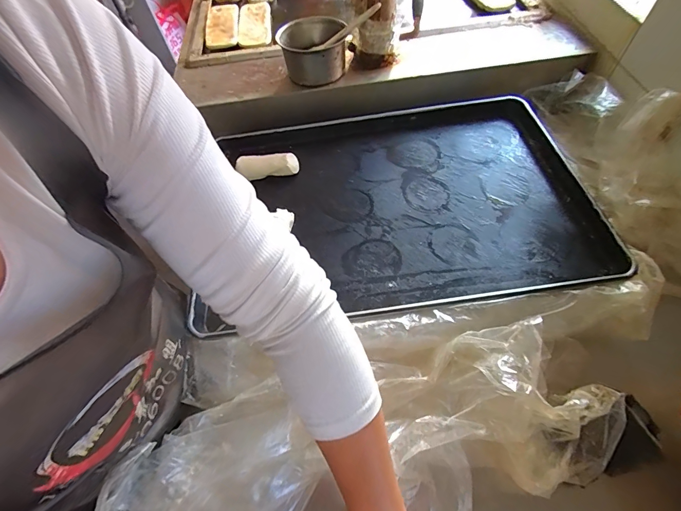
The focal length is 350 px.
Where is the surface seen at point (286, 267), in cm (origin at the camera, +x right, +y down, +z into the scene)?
(-4.2, 0.9, 26.6)

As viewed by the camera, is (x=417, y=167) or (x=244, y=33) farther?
(x=244, y=33)

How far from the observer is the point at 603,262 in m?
0.482

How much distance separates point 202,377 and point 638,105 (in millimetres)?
780

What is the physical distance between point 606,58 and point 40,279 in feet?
2.884

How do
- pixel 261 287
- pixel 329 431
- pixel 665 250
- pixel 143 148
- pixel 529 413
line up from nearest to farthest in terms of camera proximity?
pixel 143 148 → pixel 261 287 → pixel 329 431 → pixel 529 413 → pixel 665 250

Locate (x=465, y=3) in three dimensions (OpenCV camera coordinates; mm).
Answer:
(294, -591, 818)

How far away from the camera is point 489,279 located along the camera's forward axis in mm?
486

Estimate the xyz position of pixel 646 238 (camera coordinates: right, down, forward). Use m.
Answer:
(0.465, -0.026, 0.528)

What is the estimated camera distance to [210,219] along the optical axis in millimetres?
239

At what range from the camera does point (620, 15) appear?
644 millimetres

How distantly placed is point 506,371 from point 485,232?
22.7cm

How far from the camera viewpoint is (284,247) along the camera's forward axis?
0.270 m

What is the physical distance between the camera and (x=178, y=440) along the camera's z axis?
0.388 m

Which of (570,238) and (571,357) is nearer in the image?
(571,357)

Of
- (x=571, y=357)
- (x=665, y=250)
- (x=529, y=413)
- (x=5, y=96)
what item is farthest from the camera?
(x=665, y=250)

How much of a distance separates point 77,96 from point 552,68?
0.799 meters

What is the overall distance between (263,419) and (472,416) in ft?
0.785

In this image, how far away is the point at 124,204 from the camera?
0.220 m

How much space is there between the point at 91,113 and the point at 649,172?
0.724 metres

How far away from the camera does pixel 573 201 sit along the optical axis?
53.8cm

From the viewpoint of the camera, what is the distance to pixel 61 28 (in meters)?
0.175

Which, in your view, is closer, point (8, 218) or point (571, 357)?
point (8, 218)
